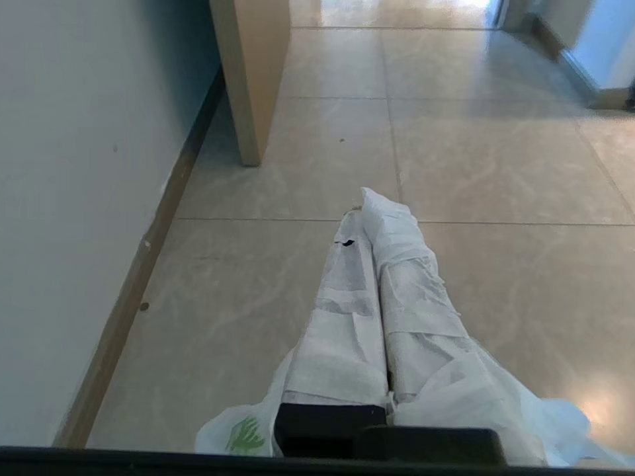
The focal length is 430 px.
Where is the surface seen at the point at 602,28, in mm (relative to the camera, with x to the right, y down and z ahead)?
(959, -706, 1405)

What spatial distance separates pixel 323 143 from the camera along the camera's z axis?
1348 millimetres

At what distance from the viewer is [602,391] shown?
78.6cm

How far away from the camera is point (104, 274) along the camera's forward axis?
840mm

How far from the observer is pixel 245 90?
3.563 feet

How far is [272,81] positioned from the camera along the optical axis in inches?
56.37

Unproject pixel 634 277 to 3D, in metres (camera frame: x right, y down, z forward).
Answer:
(0.736, 0.091, 0.962)

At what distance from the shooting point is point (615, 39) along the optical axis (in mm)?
1344

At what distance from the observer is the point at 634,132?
1347mm

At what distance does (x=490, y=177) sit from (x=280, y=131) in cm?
66.4

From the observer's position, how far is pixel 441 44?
181.5 cm

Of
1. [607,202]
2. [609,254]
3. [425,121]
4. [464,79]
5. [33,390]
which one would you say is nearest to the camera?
[33,390]

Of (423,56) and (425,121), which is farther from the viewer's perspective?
(423,56)

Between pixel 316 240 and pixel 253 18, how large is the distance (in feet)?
2.006

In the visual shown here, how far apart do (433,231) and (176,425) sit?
2.345ft

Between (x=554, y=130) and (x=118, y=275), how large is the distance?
1.340 m

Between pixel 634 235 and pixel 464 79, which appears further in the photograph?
pixel 464 79

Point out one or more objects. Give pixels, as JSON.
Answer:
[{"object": "trash bag", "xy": [505, 406]}]
